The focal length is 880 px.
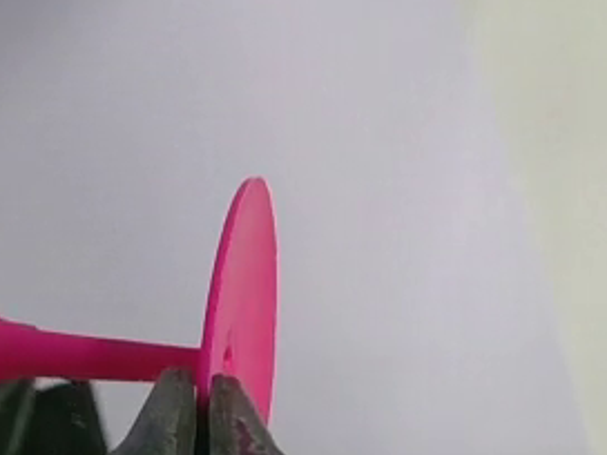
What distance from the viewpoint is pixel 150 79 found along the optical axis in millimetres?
886

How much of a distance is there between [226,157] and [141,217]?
0.11 m

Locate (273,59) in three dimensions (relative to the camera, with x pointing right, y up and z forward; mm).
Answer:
(-33, 173, 914)

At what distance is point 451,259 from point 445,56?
0.717 feet

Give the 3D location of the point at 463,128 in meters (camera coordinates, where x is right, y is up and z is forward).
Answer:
(0.169, 0.106, 0.970)

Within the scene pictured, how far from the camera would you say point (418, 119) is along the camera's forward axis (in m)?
0.96

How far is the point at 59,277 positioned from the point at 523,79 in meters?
0.55

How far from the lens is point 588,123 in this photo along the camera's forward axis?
102.5cm

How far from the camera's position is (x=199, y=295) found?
0.91 metres

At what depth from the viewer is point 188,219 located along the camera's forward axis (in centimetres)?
90.2

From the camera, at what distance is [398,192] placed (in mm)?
957

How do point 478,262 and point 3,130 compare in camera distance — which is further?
point 478,262

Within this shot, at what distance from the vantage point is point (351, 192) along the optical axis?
3.099ft

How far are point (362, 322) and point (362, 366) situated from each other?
50mm

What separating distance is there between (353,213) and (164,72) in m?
0.25

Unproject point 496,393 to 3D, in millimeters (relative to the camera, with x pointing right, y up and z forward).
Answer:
(218, -191, 1014)

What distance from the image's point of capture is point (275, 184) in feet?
3.03

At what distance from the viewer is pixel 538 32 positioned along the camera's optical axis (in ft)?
3.30

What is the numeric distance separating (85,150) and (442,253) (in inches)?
15.78

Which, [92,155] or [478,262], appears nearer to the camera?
[92,155]
